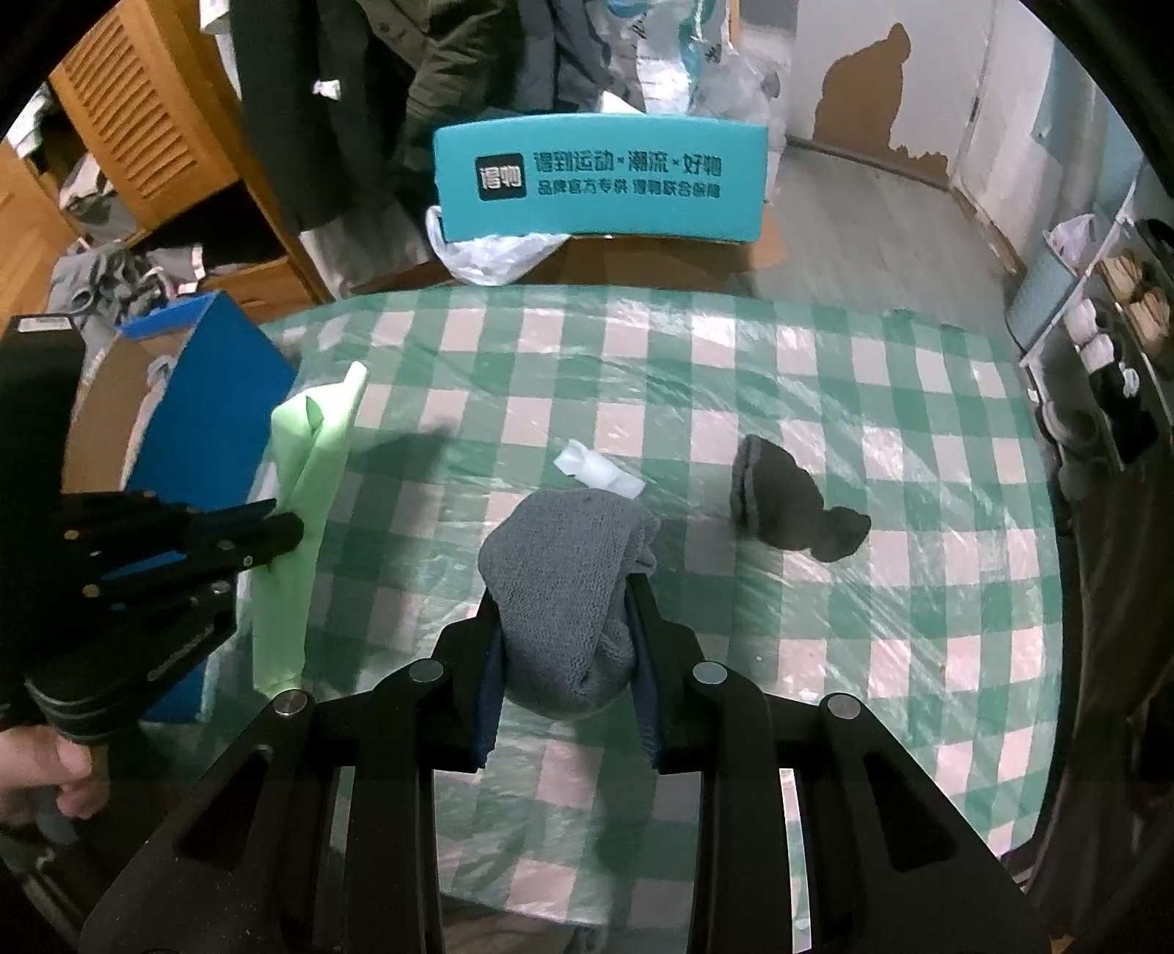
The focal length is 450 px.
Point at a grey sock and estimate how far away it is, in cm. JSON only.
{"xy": [556, 564], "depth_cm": 10.0}
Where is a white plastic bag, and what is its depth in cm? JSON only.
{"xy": [495, 260], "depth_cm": 44.7}
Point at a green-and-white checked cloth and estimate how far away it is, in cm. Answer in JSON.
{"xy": [907, 419], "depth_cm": 25.0}
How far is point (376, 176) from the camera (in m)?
0.450
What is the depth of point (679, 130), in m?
0.337
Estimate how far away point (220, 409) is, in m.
0.253
